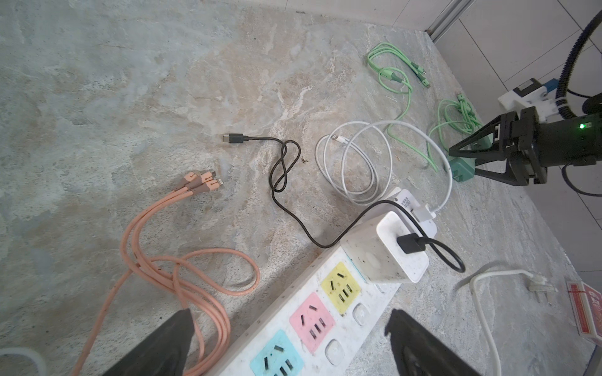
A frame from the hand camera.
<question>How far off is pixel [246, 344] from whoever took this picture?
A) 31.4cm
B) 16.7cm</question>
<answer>B)</answer>
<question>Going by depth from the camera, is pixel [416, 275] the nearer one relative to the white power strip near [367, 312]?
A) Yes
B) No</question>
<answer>A)</answer>
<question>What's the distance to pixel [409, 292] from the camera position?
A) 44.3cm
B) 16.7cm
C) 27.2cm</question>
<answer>C)</answer>
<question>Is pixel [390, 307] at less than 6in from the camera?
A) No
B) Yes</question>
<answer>A)</answer>
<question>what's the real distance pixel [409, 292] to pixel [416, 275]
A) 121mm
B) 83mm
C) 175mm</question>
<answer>A)</answer>
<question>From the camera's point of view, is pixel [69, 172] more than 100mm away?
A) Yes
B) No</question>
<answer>A)</answer>
